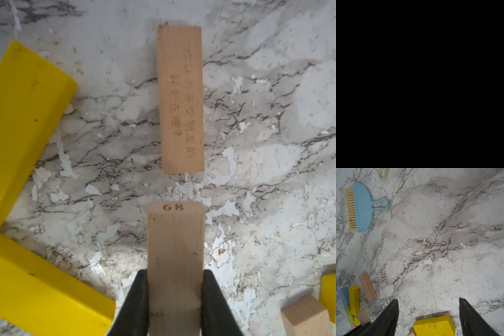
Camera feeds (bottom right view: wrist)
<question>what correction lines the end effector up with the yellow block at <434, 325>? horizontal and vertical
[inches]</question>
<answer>0.6 in to the right / 5.0 in down</answer>
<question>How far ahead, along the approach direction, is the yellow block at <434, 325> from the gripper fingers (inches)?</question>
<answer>1.8 in</answer>
